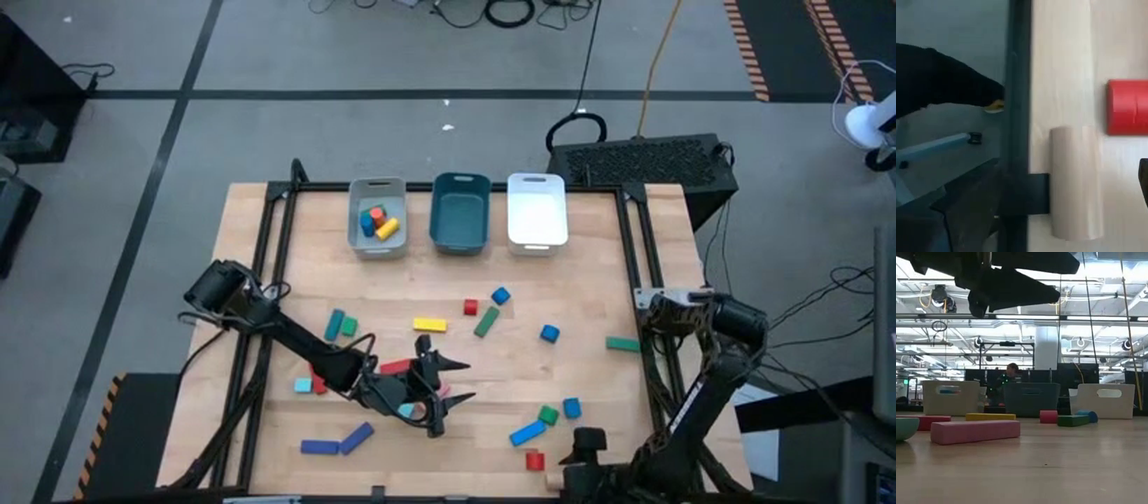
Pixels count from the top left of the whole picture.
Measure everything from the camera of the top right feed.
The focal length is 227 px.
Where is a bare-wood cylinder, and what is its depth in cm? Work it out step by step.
Pixel: (1074, 182)
Edge pixels: (1050, 184), (1100, 182)
Span in pixels = sqrt((1100 - 1050)^2 + (184 - 182)^2) = 50 px
True span: about 2.9 cm
Depth = focal length * true span / span in pixels = 227 * 2.9 / 50 = 13.2 cm
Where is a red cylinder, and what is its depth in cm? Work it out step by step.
Pixel: (1135, 106)
Edge pixels: (1134, 80), (1134, 135)
Span in pixels = 135 - 80 = 55 px
True span: about 3.4 cm
Depth = focal length * true span / span in pixels = 227 * 3.4 / 55 = 14.0 cm
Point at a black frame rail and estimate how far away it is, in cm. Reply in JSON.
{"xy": [1017, 105], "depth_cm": 15.8}
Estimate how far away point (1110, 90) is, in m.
0.14
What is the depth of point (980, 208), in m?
0.08
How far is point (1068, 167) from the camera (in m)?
0.13
